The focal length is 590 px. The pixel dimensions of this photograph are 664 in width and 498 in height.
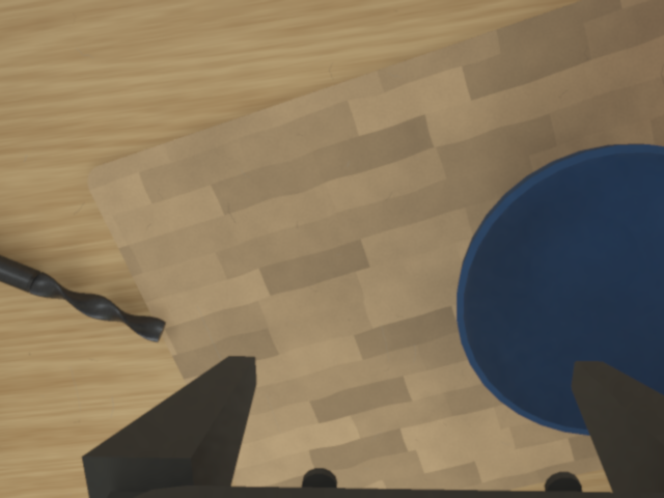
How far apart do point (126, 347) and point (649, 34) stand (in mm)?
295

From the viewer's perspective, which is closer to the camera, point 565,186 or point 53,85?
point 565,186

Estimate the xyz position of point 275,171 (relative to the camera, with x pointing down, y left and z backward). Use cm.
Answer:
(-3.6, 2.6, -27.9)

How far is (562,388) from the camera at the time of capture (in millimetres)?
272

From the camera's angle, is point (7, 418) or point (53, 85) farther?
point (7, 418)

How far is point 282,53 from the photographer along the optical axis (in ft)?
0.859

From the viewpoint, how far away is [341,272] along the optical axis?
29.3 centimetres

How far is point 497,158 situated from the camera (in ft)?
0.870

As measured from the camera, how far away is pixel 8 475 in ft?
1.193

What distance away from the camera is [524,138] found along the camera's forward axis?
0.855ft

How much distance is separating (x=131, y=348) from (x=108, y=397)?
1.44 inches

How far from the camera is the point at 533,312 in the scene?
0.284 meters

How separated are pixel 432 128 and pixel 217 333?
0.501ft

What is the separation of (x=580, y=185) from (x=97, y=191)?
227 millimetres

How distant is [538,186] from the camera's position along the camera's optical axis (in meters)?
0.249

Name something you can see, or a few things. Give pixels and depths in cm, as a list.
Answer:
- bowl [619,280]: 27.4 cm

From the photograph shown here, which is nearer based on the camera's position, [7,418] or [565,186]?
[565,186]

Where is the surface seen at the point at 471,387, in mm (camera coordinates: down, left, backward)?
(73, -74, -308)
